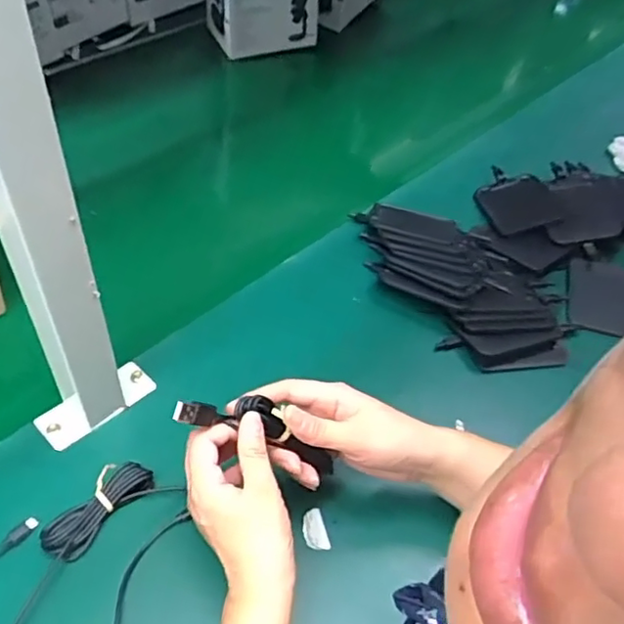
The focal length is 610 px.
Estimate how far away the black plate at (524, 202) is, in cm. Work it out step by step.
Edge pixels: (482, 213), (555, 196)
Physical span ≈ 9.2 cm
Span in the image = √((555 − 482)² + (213 − 196)²) = 75 px
Depth = focal length × physical span / span in the image = 610 × 9.2 / 75 = 74.8 cm
